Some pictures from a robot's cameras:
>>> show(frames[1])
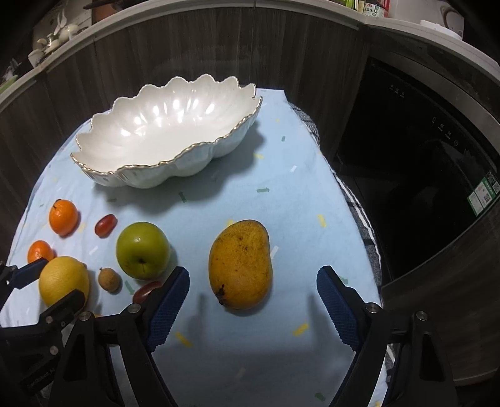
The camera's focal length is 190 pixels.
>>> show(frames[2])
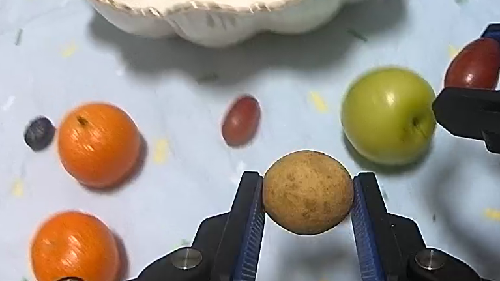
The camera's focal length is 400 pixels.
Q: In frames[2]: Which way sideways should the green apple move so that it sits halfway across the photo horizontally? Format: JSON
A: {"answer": "left"}
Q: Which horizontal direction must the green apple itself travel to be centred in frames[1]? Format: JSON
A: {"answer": "right"}
